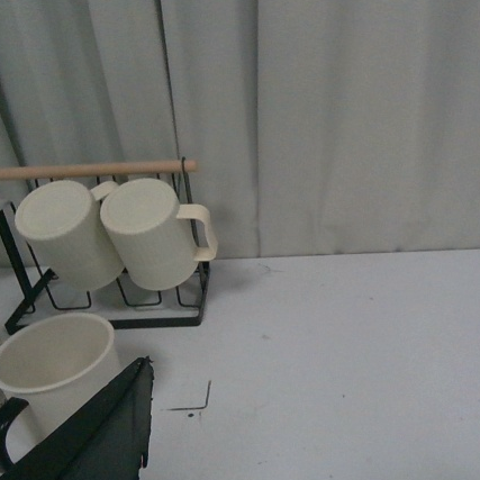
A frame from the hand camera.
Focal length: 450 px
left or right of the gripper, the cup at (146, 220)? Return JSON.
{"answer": "left"}

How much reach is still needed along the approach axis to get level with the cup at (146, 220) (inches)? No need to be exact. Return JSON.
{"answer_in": 12}

